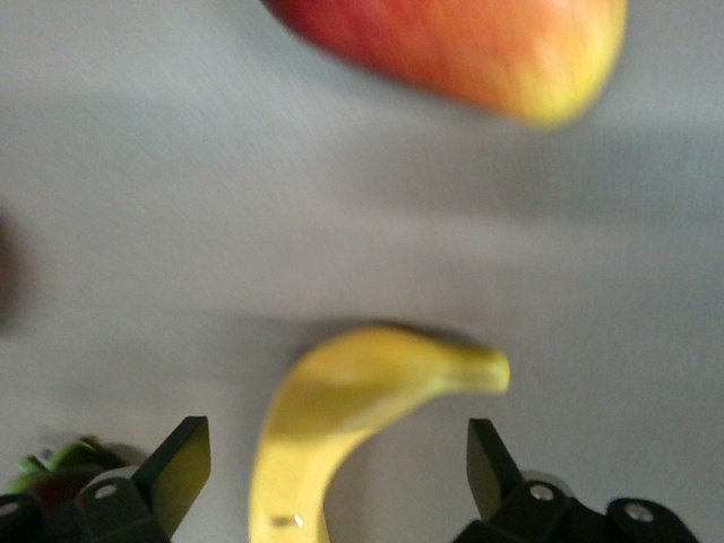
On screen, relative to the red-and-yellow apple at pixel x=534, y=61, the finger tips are lower.
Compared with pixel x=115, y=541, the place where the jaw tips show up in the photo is higher.
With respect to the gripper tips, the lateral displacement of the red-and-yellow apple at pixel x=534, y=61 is 54 millimetres to the right.
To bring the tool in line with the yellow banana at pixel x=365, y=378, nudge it right.
